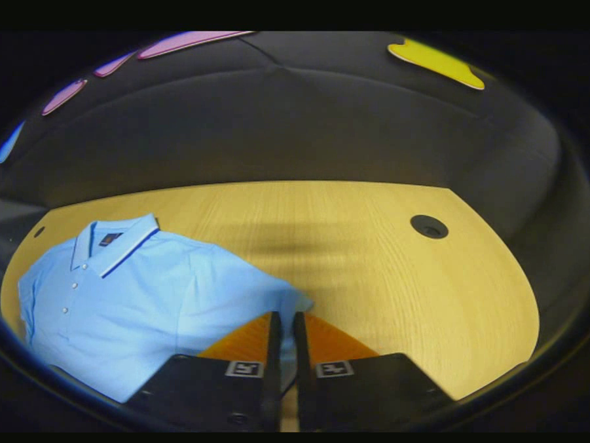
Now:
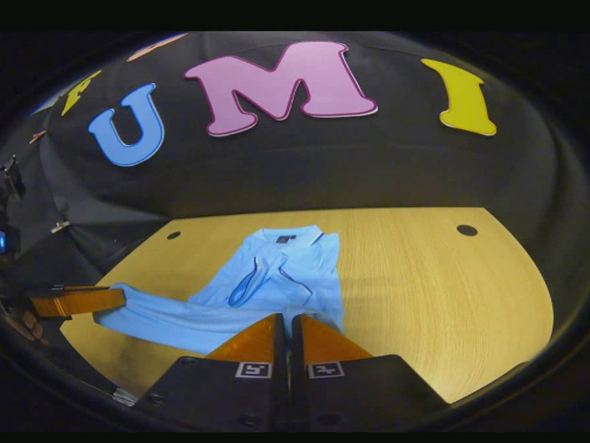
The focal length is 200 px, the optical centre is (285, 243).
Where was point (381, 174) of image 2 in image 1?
[288, 110]
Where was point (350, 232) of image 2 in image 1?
[216, 222]
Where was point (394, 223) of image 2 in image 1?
[312, 200]
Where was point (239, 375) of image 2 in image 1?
on the gripper
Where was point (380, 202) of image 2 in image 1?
[291, 161]
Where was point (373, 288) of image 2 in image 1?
hidden
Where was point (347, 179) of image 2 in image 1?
[222, 124]
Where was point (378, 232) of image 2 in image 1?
[271, 219]
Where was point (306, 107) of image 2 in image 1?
out of view
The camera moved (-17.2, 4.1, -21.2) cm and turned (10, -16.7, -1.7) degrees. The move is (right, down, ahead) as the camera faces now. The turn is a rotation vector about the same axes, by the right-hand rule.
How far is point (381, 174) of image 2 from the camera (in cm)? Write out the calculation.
In image 1: (288, 110)
Lens distortion: too large to triangulate
Depth ≈ 42.8 cm
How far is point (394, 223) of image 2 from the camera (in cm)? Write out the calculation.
In image 1: (312, 200)
Lens distortion: too large to triangulate
Depth ≈ 46.0 cm
